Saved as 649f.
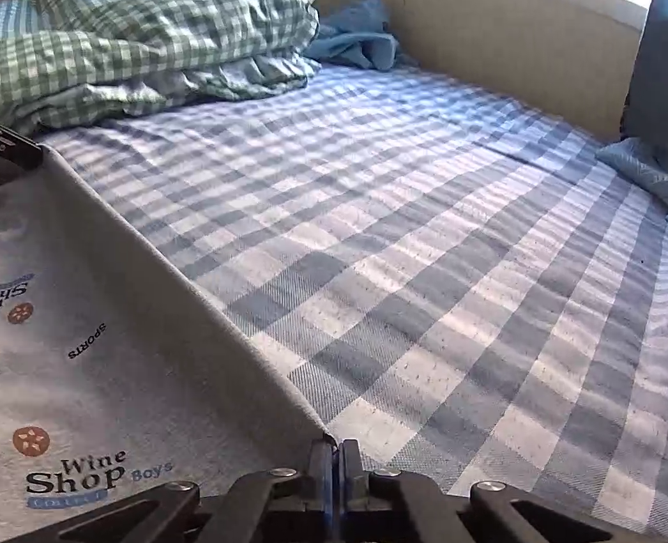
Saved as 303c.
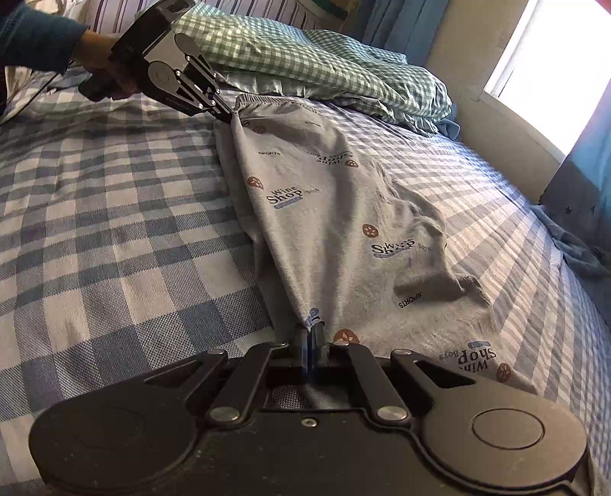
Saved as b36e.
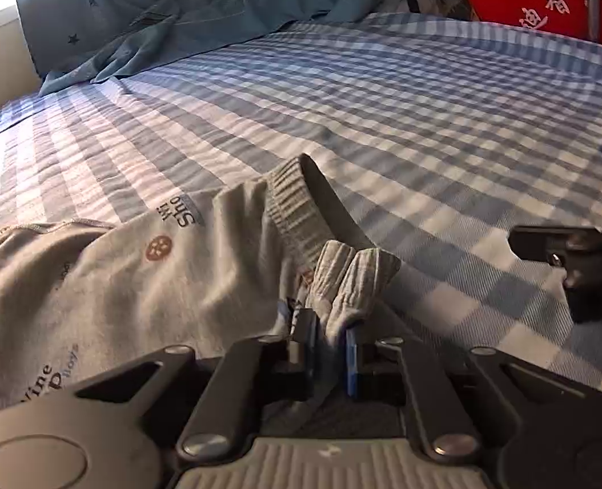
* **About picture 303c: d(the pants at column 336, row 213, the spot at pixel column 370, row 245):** 0.04 metres
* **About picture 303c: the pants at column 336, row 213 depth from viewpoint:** 0.25 metres
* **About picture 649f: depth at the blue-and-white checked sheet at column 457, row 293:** 0.30 metres
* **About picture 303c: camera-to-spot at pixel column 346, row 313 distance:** 0.19 metres
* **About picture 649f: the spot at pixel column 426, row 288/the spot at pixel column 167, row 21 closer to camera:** the spot at pixel column 426, row 288
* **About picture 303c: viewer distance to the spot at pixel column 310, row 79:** 0.53 metres
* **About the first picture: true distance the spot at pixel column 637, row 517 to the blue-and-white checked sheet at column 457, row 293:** 0.17 metres
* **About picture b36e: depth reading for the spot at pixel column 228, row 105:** 0.52 metres
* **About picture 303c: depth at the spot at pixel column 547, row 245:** 0.60 metres
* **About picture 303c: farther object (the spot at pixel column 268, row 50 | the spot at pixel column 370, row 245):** the spot at pixel column 268, row 50
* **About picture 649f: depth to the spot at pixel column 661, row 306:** 0.33 metres
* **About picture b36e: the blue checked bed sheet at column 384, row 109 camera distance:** 0.43 metres
